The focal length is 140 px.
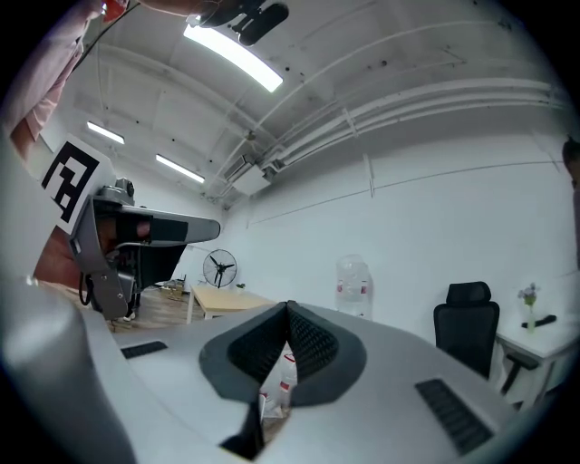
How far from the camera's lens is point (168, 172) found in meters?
2.838

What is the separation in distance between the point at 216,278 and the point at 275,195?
2.078 meters

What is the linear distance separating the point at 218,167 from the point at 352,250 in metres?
3.440

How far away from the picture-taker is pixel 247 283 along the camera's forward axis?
232.1 cm

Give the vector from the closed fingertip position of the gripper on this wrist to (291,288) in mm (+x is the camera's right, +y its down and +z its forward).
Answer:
(27, 624, 1534)

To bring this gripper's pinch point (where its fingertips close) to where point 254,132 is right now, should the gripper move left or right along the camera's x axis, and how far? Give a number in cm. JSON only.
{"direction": "left", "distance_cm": 47.7}

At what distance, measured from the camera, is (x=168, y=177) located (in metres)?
2.988

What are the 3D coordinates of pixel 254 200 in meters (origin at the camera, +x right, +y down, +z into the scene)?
(-0.890, -0.850, 3.305)

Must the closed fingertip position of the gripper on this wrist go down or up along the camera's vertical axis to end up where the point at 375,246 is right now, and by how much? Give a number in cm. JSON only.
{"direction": "down", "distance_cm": 5.2}

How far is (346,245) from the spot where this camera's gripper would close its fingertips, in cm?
137.1

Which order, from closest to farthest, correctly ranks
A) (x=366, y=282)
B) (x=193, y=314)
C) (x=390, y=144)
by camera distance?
(x=366, y=282)
(x=390, y=144)
(x=193, y=314)

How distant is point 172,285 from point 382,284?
440.5 cm

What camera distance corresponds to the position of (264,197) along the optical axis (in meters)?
2.997

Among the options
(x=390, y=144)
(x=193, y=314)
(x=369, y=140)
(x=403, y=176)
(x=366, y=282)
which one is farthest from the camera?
(x=193, y=314)

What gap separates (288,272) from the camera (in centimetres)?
175.7

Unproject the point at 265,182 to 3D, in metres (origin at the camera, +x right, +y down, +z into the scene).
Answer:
(-0.470, -1.030, 2.580)

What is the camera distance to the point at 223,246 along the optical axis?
149.24 inches

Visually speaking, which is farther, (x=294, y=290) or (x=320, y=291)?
(x=294, y=290)

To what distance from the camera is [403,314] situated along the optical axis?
78.2 cm

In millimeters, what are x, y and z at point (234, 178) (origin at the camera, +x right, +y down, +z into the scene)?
(-1174, -1179, 2657)

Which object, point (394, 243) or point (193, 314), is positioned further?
point (193, 314)

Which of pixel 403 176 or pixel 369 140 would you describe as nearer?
pixel 403 176

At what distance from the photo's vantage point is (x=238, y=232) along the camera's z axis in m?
3.272

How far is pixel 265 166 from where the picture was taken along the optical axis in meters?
2.154

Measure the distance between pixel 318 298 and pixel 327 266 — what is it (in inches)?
13.83

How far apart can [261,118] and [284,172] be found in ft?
3.819

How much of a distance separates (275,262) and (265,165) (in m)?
1.592
